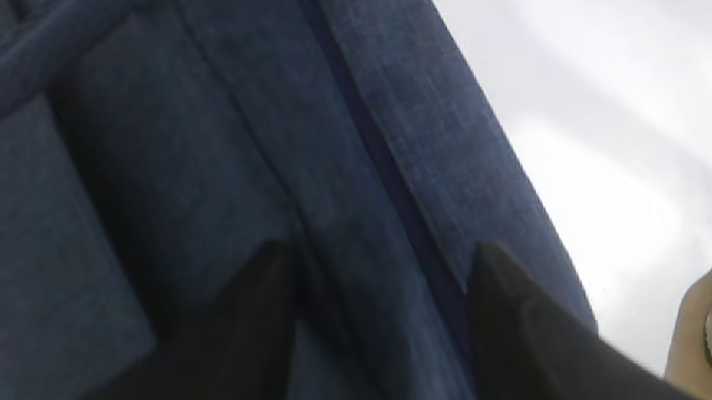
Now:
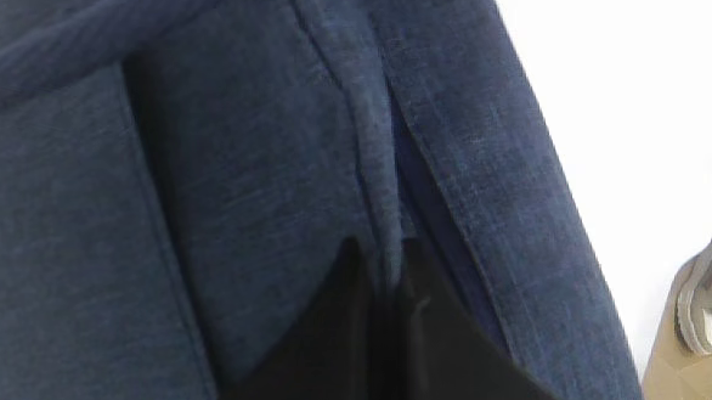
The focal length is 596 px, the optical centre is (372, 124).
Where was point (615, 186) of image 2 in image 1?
[621, 212]
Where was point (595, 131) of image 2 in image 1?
[598, 159]
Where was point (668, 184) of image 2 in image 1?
[675, 207]
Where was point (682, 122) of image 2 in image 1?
[684, 146]
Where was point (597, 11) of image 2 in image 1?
[592, 44]
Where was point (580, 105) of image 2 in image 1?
[580, 134]
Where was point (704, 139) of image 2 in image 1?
[708, 162]
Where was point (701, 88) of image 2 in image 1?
[702, 112]
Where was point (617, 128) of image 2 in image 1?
[619, 155]
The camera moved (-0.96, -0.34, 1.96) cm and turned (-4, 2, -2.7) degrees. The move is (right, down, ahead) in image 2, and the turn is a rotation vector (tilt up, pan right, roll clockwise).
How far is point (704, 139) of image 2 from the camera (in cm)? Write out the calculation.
Same point in image 1: (708, 162)
Lens distortion: small
With the camera's turn undone = (708, 162) rotated by (4, -2, 2.7) degrees = (679, 135)
Disparity in x = 679 - 704 = -25 px
Pixels from centre = 679 - 372 = 307 px
Depth = (focal length * move right - pixels from centre * move ahead) / disparity = (596 * (-0.96) - 307 * 1.96) / (-25) = (-572.16 - 601.72) / (-25) = -1173.88 / (-25) = 47.0 cm
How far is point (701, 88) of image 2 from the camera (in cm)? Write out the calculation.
Same point in image 1: (702, 112)
Lens distortion: small
With the camera's turn undone = (702, 112) rotated by (4, -2, 2.7) degrees = (677, 86)
Disparity in x = 677 - 701 = -24 px
Pixels from centre = 677 - 372 = 305 px
Depth = (focal length * move right - pixels from centre * move ahead) / disparity = (596 * (-0.96) - 305 * 1.96) / (-24) = (-572.16 - 597.8) / (-24) = -1169.96 / (-24) = 48.7 cm
